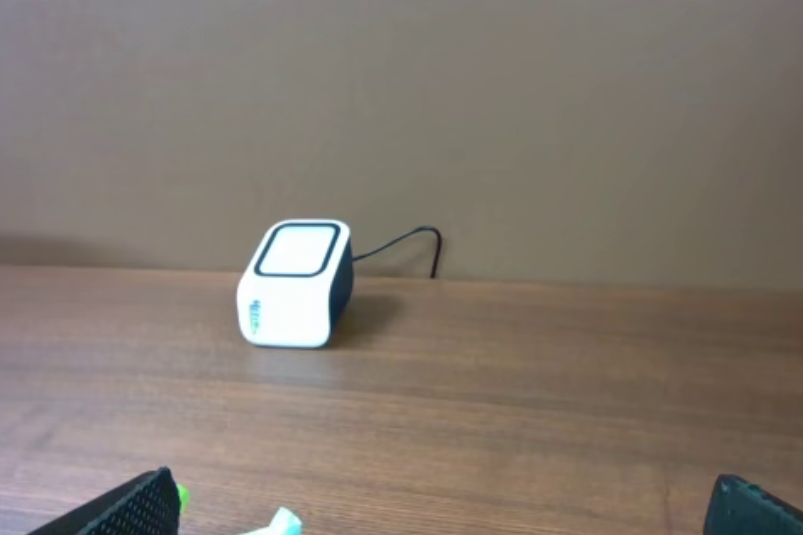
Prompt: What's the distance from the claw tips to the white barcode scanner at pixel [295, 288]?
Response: 42 centimetres.

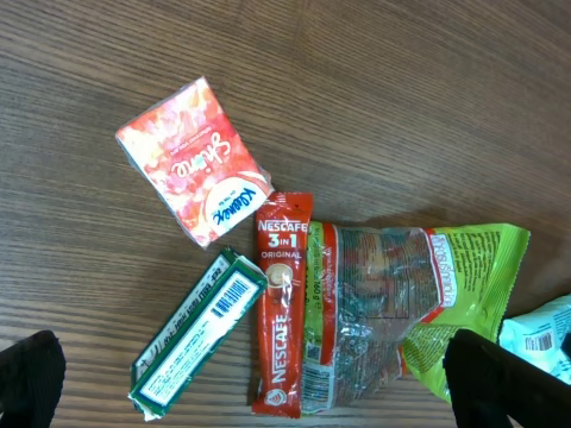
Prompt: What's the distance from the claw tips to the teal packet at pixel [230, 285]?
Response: 12 centimetres.

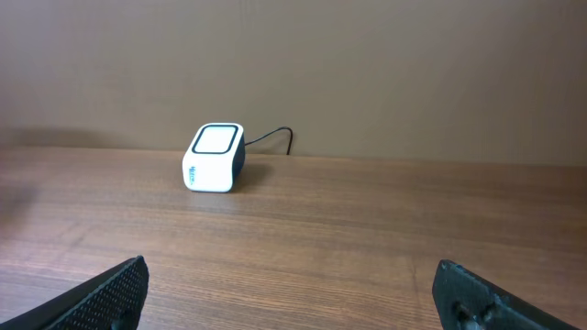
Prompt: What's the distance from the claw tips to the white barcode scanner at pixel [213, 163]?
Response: 42 centimetres.

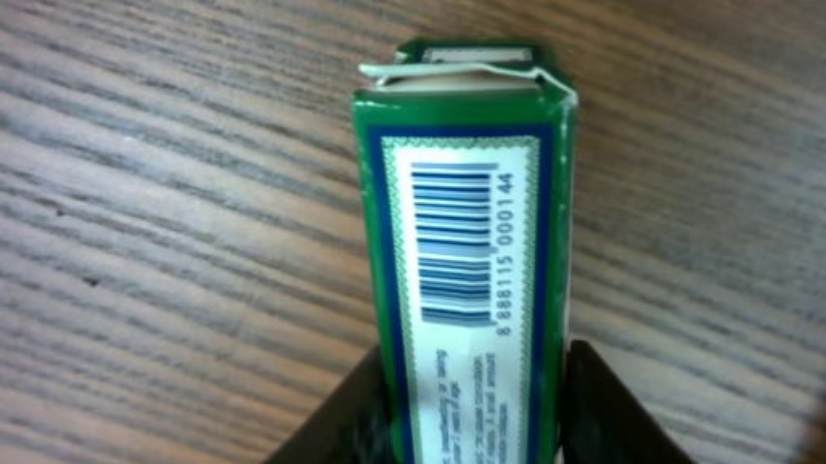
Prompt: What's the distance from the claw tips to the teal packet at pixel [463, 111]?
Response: 5 centimetres.

